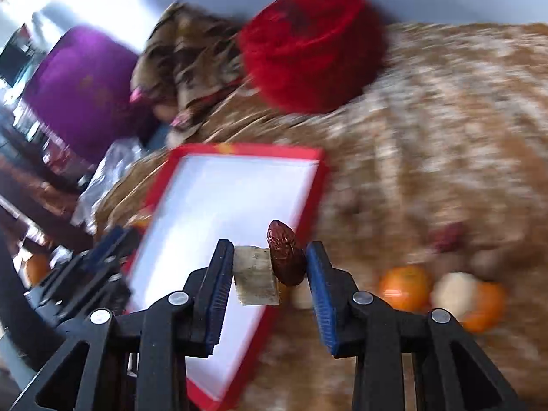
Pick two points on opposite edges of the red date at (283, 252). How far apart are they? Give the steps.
Actual size ≈ 1.5 cm
Endpoints: (270, 255), (303, 249)
Size in pixels = √((303 - 270)² + (255 - 249)²) = 34 px
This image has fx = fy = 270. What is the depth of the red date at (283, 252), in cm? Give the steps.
Distance = focal length · actual size / size in pixels = 270 · 1.5 / 34 = 11.9 cm
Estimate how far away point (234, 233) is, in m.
0.278
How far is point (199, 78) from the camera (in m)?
0.397
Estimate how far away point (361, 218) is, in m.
0.208
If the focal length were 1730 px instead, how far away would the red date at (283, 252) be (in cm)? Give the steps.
Distance = focal length · actual size / size in pixels = 1730 · 1.5 / 34 = 76.3 cm
